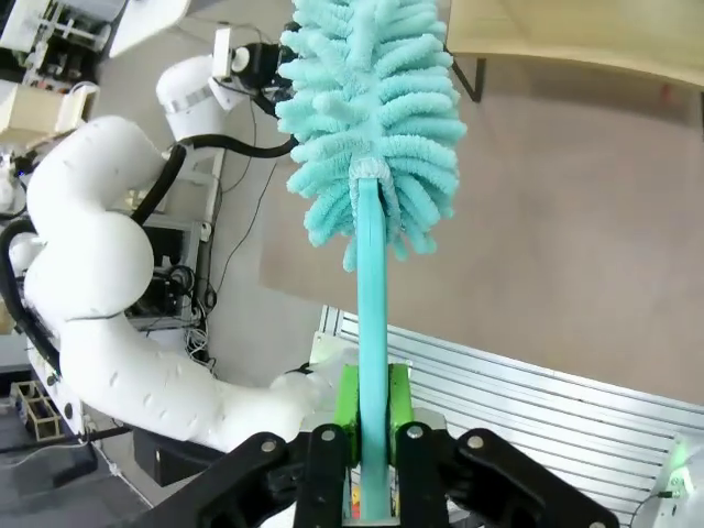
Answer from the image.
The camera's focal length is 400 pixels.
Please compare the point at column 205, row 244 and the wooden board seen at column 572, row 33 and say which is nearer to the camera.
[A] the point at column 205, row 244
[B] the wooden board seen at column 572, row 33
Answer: B
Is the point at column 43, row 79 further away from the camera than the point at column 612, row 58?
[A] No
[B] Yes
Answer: B
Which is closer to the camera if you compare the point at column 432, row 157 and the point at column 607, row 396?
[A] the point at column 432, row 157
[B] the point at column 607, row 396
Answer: A
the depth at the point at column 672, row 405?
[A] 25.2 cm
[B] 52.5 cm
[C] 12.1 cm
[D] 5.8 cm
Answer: B
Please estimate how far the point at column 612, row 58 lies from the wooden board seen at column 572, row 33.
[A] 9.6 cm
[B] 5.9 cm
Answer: B
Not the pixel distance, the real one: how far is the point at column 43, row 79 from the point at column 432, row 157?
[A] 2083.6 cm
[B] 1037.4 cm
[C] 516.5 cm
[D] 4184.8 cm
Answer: C
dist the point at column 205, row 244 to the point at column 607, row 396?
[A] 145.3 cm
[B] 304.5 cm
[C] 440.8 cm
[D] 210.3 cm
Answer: D
